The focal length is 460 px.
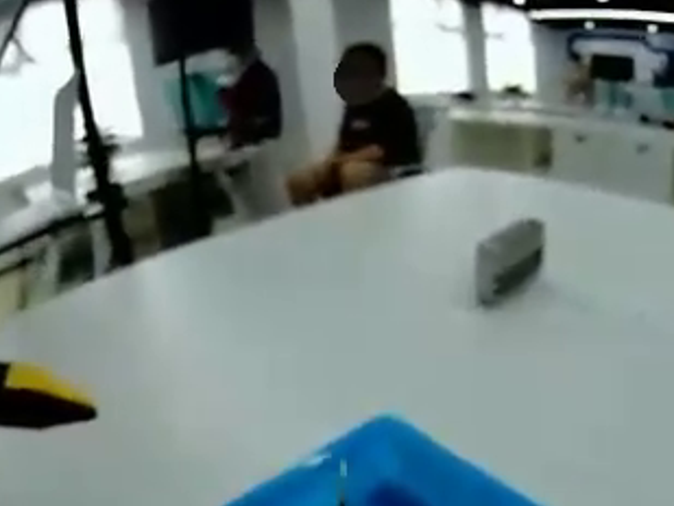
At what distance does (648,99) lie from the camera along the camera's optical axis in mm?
3776

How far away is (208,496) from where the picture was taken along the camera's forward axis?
0.875ft

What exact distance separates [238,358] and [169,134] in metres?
4.003

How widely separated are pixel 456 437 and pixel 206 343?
27.8 cm

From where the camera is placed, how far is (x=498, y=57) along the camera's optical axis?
212.13 inches

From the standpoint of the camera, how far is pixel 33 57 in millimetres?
3146

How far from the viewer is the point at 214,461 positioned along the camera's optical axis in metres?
0.299

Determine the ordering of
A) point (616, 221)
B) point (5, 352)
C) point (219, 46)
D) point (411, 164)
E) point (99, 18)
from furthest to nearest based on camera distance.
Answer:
point (99, 18)
point (411, 164)
point (219, 46)
point (616, 221)
point (5, 352)

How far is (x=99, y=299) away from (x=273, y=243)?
0.948 feet

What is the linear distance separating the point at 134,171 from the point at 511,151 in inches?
94.70

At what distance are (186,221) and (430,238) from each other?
2.080 m

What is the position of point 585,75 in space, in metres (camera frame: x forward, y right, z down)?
(3.954, 2.466, -1.870)

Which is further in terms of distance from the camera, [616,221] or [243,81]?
[243,81]

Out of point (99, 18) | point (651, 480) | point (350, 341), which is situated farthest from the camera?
point (99, 18)

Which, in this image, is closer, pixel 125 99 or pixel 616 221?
pixel 616 221

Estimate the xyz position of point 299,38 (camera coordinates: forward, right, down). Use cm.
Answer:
(388.2, -32.6, -196.1)

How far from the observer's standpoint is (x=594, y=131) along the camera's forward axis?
217.5cm

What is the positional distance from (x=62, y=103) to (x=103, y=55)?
342.5 centimetres

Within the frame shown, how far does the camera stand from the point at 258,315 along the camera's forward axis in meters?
0.510

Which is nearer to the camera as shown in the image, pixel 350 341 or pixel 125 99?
pixel 350 341

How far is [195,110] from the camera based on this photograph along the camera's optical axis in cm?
185.4

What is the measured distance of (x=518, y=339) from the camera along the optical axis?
40.9 cm

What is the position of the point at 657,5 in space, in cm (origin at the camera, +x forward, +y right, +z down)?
(390.7, 369.8, -308.0)
